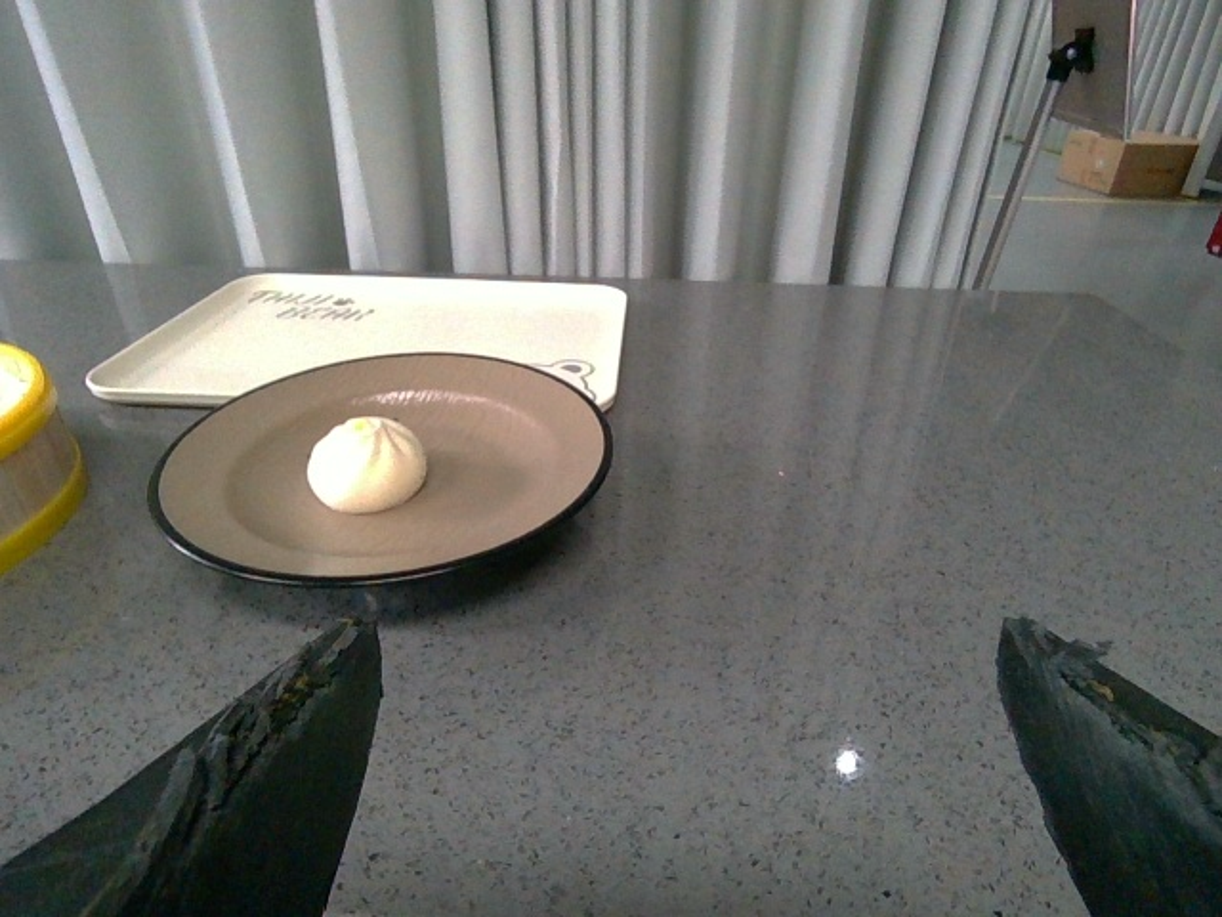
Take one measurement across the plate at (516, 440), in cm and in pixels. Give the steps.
Physical size ≈ 21.8 cm
Edges: (150, 491), (610, 448)
Size in the image = √((610 - 150)² + (491 - 448)²) = 462 px
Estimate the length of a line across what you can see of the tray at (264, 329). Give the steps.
Physical size ≈ 38.5 cm
Edges: (140, 339), (621, 341)
Size in the image = √((621 - 140)² + (341 - 339)²) = 481 px
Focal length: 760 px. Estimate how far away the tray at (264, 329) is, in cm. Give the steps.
Distance from the camera = focal length × physical size / size in the image = 760 × 38.5 / 481 = 60.8 cm
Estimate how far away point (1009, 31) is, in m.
0.665
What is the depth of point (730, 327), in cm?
68.7
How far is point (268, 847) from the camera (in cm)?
7.3
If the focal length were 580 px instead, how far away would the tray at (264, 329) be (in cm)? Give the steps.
Distance from the camera = focal length × physical size / size in the image = 580 × 38.5 / 481 = 46.4 cm
